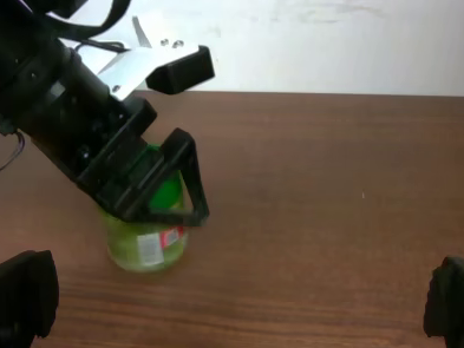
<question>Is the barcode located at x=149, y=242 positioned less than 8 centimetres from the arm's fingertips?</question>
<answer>nope</answer>
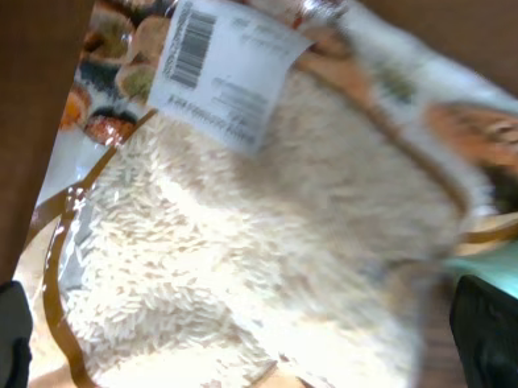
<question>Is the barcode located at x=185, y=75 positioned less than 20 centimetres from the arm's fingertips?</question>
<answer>yep</answer>
